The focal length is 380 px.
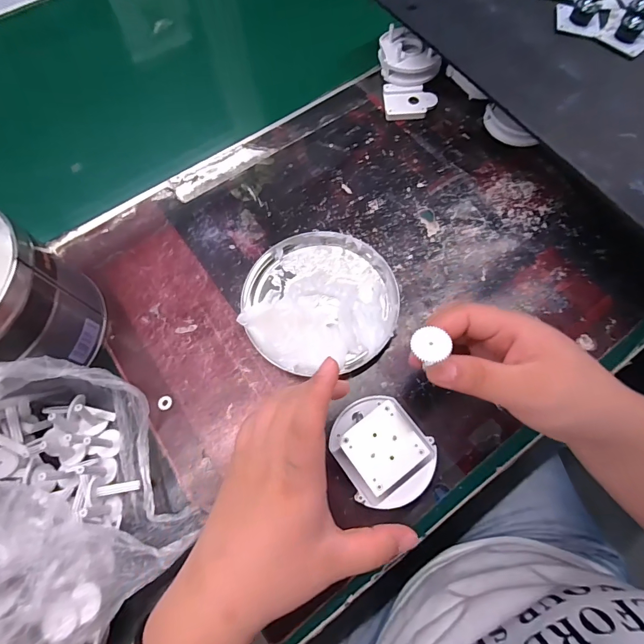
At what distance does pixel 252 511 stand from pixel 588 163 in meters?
0.350

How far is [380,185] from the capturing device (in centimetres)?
37.4

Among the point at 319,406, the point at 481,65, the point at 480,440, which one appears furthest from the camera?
the point at 481,65

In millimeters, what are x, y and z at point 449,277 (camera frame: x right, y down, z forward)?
(111, -39, 335)

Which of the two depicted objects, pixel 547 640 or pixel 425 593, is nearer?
pixel 547 640

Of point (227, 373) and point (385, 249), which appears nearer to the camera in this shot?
point (227, 373)

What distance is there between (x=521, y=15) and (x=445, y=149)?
0.500 feet

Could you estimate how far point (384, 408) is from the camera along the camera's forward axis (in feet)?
0.838

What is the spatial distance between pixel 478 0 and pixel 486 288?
30.7 cm

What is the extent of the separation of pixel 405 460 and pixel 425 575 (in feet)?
0.706

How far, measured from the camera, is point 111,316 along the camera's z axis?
0.336 metres

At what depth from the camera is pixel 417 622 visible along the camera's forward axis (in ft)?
1.075

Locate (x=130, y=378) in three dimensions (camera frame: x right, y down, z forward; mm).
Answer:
(-153, 45, 310)

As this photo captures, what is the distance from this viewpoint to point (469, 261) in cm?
33.8

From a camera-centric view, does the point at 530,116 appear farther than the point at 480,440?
Yes

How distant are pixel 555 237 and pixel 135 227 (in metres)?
0.390

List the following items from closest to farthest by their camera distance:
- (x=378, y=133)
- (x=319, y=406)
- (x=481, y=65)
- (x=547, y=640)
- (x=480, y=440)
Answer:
1. (x=319, y=406)
2. (x=547, y=640)
3. (x=480, y=440)
4. (x=481, y=65)
5. (x=378, y=133)

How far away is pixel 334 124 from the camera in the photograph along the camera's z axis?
40.6 centimetres

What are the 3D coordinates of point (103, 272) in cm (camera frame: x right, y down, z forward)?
(-19.8, -4.5, 35.0)

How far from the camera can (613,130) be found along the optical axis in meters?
0.326

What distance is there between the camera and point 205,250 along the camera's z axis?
0.355 metres

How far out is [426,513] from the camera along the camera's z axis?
26.9 centimetres

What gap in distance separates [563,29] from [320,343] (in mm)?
395
